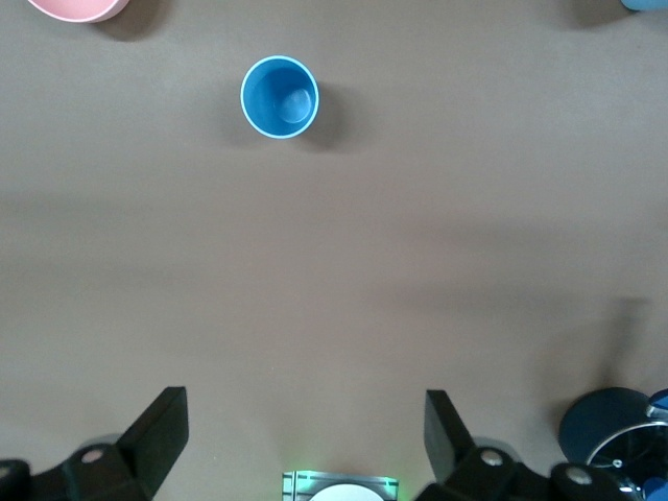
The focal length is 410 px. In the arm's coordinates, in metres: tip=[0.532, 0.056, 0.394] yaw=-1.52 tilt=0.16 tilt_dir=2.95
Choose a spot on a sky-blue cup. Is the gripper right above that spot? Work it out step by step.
Sky-blue cup: pixel (279, 88)
Going straight down, the gripper lands at: (336, 217)
Offset right in the image ≈ -0.067 m
Offset up in the image ≈ 0.162 m
Image right, in the arm's axes = (cos(yaw), sin(yaw)) = (cos(-1.52), sin(-1.52)) = (0.051, -0.999)
Image up, in the arm's axes = (-sin(yaw), cos(yaw)) = (0.999, 0.051)
Move = offset right * image right + offset up * image up = -0.067 * (0.051, -0.999) + 0.162 * (0.999, 0.051) = (0.158, 0.075) m
Goal = tip + move = (0.532, 0.056) + (0.158, 0.075) = (0.690, 0.131) m
Distance to move = sqrt(0.158^2 + 0.075^2) = 0.175 m
Lined up (within 0.02 m)? 0.175 >= 0.02, so no
